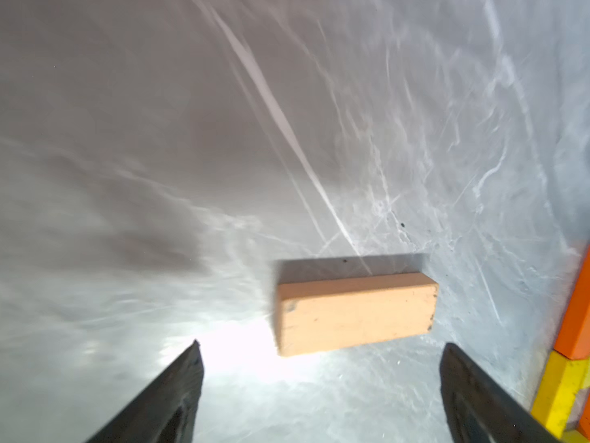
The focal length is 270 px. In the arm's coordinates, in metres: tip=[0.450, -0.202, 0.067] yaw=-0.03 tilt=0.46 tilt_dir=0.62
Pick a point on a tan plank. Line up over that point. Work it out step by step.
Tan plank: at (331, 315)
Spot straight below the gripper: (298, 310)
Gap right in the picture ≈ 0.015 m
Gap up in the picture ≈ -0.006 m
Picture right, in the arm's axes = (cos(yaw), sin(yaw)) = (cos(-0.03), sin(-0.03)) = (1.000, -0.030)
Picture up, in the arm's axes = (-sin(yaw), cos(yaw)) = (0.030, 1.000)
Move = gap right · picture right + gap up · picture up = 0.015 · (1.000, -0.030) + (-0.006) · (0.030, 1.000) = (0.015, -0.006) m
Goal = tip + move = (0.450, -0.202) + (0.015, -0.006) = (0.465, -0.208) m
Distance to move = √(0.015² + (-0.006)²) = 0.016 m
Lined up to begin with (within 0.02 m)? 0.016 < 0.02, so yes
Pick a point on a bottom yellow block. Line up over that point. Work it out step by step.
Bottom yellow block: at (563, 375)
Spot straight below the gripper: (298, 310)
Gap right in the picture ≈ 0.223 m
Gap up in the picture ≈ -0.105 m
Picture right, in the arm's axes = (cos(yaw), sin(yaw)) = (cos(-0.03), sin(-0.03)) = (1.000, -0.030)
Picture up, in the arm's axes = (-sin(yaw), cos(yaw)) = (0.030, 1.000)
Move = gap right · picture right + gap up · picture up = 0.223 · (1.000, -0.030) + (-0.105) · (0.030, 1.000) = (0.220, -0.112) m
Goal = tip + move = (0.450, -0.202) + (0.220, -0.112) = (0.670, -0.314) m
Distance to move = √(0.220² + (-0.112)²) = 0.247 m
Lined up to begin with (within 0.02 m)? 0.247 ≥ 0.02, so no
